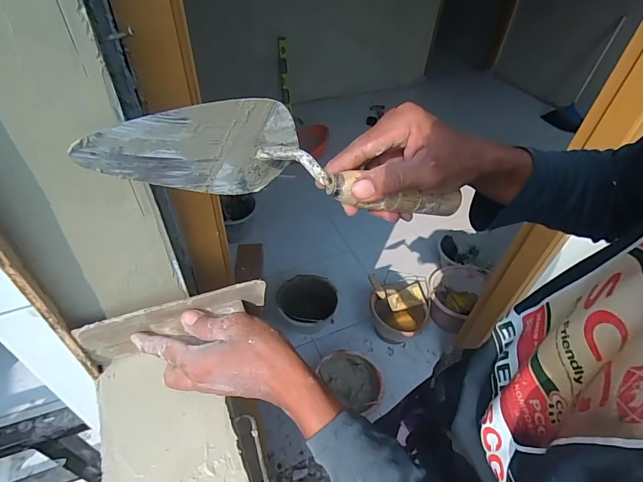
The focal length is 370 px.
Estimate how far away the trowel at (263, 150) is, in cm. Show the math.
Edges: (68, 154), (461, 191)
Physical size ≈ 32.2 cm
Size in the image = sqrt((461 - 68)^2 + (191 - 154)^2) = 395 px
Distance from the camera = focal length * physical size / size in the image = 370 * 32.2 / 395 = 30.2 cm
